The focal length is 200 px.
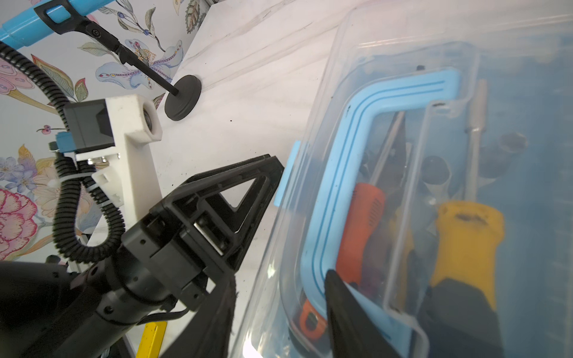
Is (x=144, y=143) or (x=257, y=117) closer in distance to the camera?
(x=144, y=143)

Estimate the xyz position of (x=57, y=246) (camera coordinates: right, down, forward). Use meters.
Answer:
(-0.137, 0.045, 0.124)

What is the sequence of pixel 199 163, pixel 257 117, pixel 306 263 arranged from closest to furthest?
pixel 306 263, pixel 257 117, pixel 199 163

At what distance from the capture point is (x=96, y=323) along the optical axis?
0.135 meters

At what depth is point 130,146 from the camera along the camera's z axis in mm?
141

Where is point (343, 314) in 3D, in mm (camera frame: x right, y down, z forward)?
(22, 48, 70)

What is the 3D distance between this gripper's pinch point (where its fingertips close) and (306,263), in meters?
0.020

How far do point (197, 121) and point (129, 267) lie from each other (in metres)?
0.338

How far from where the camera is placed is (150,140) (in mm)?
147

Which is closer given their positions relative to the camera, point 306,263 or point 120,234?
point 306,263

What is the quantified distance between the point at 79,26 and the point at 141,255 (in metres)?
0.419

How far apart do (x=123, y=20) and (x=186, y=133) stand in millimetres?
339

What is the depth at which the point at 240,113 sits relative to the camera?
1.212 feet

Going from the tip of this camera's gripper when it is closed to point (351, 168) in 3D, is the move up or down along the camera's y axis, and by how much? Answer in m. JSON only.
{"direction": "up", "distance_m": 0.051}

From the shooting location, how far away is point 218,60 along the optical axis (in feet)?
1.546

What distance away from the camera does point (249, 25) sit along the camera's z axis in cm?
45.3

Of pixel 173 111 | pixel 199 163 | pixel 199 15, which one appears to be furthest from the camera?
pixel 199 15

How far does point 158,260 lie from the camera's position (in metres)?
0.119

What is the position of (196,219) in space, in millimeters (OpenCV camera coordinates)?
(-54, 31, 131)

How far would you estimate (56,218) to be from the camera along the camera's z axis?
0.127 meters

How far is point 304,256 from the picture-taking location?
0.356 feet

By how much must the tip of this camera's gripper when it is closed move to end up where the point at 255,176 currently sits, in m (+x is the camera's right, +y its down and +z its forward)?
(-0.017, -0.046, 0.056)

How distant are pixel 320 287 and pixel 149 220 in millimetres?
114

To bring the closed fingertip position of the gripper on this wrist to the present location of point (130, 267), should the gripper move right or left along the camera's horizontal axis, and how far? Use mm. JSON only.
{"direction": "left", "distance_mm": 102}

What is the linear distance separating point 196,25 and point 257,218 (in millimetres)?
706

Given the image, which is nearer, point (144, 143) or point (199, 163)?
point (144, 143)
